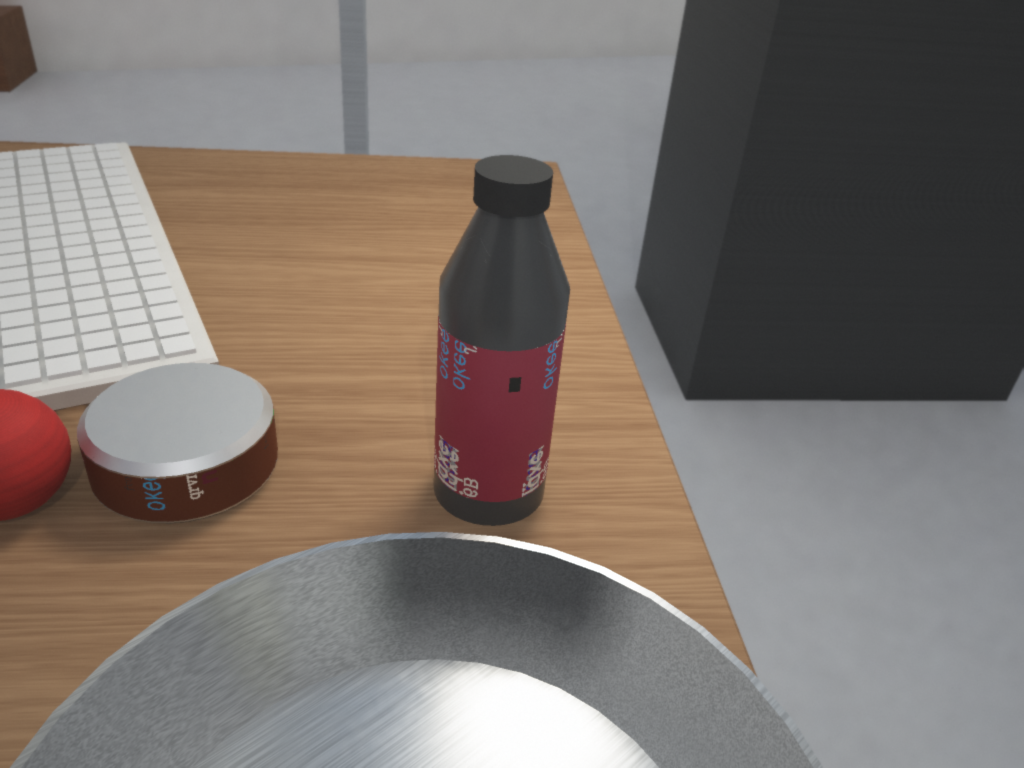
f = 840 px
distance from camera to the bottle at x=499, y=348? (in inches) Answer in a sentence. The estimated depth of the bottle at x=499, y=348 from the camera is 13.2 inches.
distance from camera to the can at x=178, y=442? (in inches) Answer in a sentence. The estimated depth of the can at x=178, y=442 from the camera is 14.5 inches.
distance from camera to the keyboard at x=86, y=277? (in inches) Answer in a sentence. The estimated depth of the keyboard at x=86, y=277 from the camera is 20.3 inches.
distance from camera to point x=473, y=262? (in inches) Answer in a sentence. The estimated depth of point x=473, y=262 from the camera is 12.9 inches.
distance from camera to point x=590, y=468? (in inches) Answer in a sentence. The estimated depth of point x=590, y=468 from the camera is 16.9 inches.
